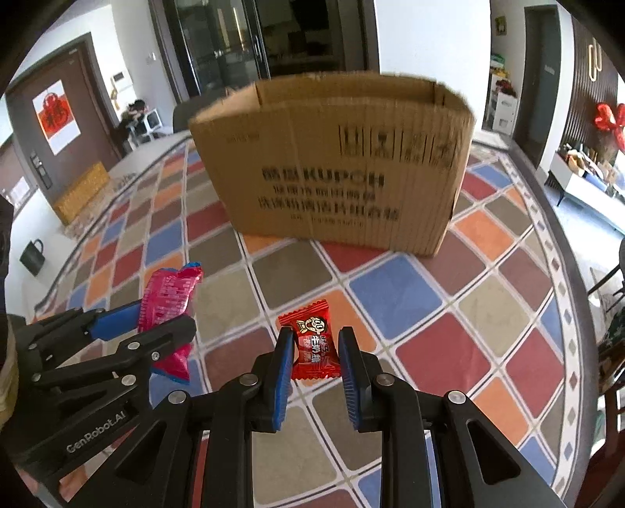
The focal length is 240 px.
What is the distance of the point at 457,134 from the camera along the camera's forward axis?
11.8 cm

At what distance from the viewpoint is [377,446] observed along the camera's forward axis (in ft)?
0.440

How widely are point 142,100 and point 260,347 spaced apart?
7.935 ft

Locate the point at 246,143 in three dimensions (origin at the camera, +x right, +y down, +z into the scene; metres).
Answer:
(-0.056, -0.102, 0.170)

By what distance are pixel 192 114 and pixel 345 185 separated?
967mm

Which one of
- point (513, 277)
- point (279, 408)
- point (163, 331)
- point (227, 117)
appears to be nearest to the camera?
point (279, 408)

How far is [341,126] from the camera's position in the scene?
0.141 metres

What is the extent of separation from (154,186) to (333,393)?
1.794ft

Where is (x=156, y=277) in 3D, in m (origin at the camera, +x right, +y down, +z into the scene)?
(-0.109, 0.006, 0.139)

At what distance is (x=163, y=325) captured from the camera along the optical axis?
11.0 cm

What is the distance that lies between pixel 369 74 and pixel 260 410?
0.310 metres

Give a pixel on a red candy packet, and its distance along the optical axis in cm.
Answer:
(313, 344), 11.0 cm

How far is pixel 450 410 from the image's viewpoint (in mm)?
57

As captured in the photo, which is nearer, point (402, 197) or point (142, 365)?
point (142, 365)

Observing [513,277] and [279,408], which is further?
[513,277]

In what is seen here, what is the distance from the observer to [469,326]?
6.97 inches

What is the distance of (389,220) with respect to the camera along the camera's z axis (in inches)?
7.87

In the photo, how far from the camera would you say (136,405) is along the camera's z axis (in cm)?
5.7
